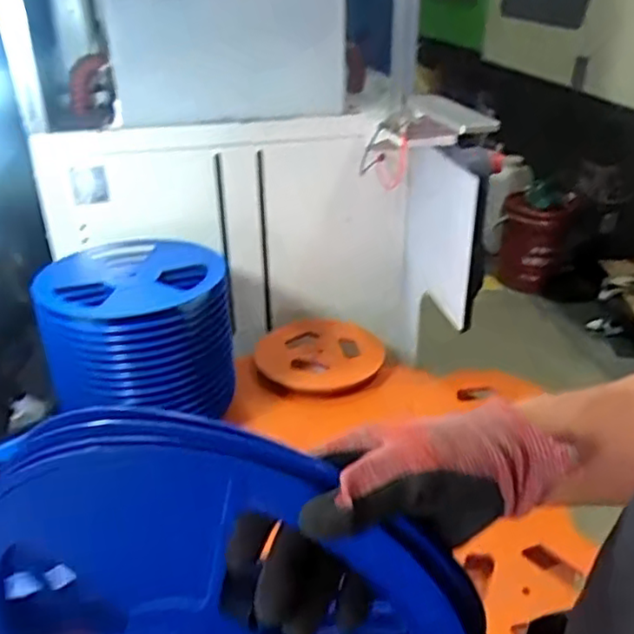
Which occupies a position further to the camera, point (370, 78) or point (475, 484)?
point (370, 78)

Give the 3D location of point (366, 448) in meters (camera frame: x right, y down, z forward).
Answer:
(0.025, 0.067, 0.338)

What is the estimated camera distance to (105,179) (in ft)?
4.395

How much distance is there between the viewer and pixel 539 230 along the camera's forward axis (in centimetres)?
269.2

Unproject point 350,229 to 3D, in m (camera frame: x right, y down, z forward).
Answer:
(0.081, -0.212, 1.601)

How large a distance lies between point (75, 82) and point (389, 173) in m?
0.780

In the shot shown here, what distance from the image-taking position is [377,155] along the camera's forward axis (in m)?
1.382

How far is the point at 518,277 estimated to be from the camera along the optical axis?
8.832 ft

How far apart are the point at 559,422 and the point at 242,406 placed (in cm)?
99.4

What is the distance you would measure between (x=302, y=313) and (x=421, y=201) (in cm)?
47.6

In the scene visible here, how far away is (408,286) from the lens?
1.544 meters

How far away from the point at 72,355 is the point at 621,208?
7.642ft

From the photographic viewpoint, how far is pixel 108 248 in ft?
4.116

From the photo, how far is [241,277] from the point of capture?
1649 mm

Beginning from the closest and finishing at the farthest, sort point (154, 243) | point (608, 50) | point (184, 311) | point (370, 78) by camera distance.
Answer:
point (184, 311), point (154, 243), point (370, 78), point (608, 50)

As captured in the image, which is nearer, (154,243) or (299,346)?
(154,243)

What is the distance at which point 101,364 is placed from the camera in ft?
3.595

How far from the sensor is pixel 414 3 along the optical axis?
133.9 cm

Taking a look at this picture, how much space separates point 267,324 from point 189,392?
575 millimetres

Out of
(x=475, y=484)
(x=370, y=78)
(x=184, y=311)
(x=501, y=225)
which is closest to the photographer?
(x=475, y=484)

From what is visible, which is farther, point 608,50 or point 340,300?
point 608,50

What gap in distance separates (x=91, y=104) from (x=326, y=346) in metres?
0.819

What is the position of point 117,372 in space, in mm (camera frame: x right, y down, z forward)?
(-338, 94, 1116)
